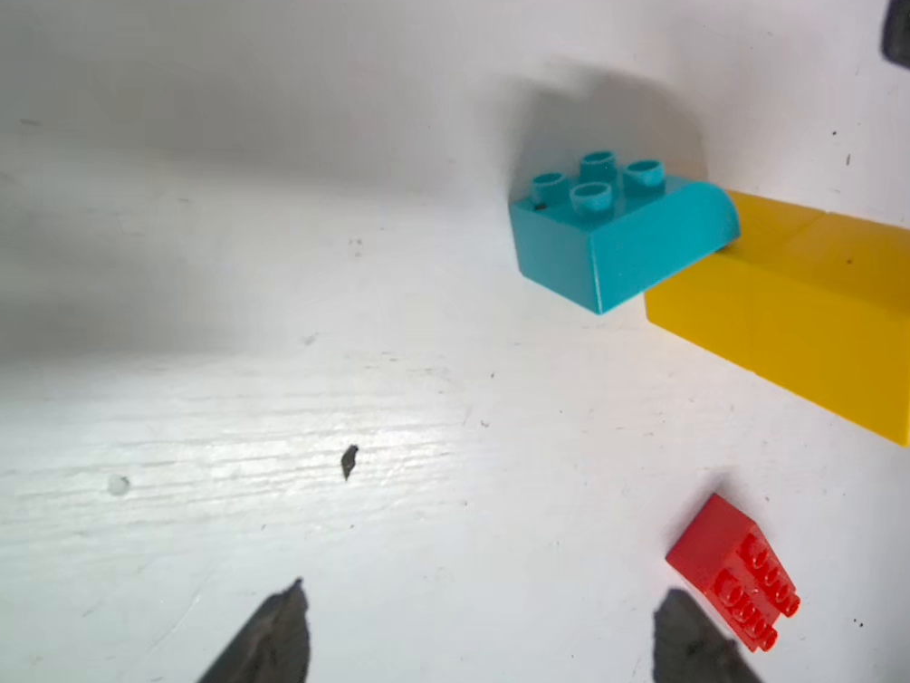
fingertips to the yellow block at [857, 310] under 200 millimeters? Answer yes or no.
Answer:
Yes
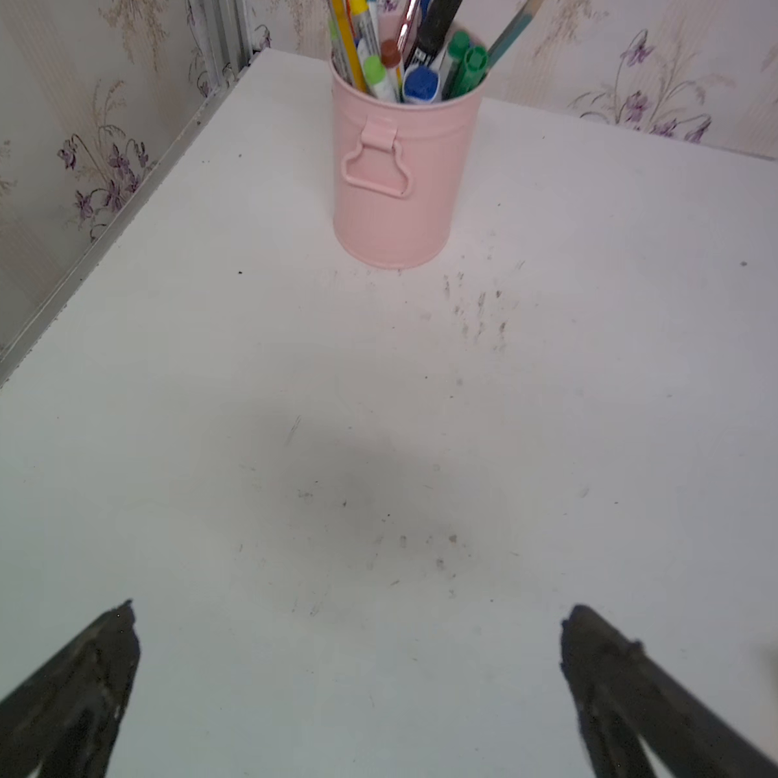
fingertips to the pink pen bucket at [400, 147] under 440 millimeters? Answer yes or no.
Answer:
Yes
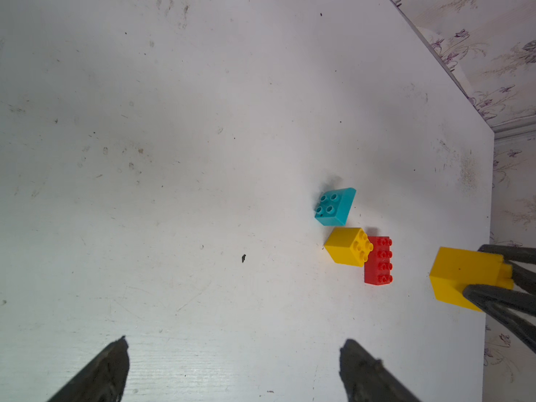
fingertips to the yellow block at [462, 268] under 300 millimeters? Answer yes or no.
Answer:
Yes
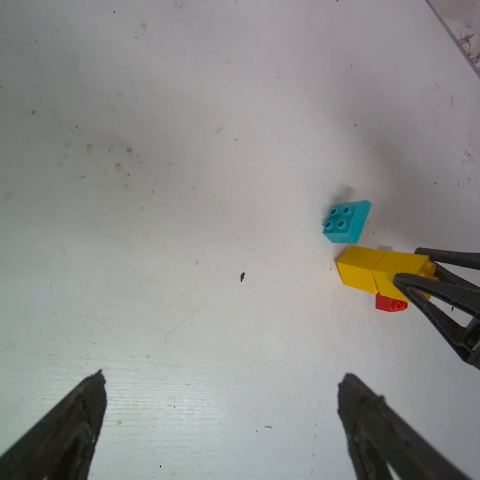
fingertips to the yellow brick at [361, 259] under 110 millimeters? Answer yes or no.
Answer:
No
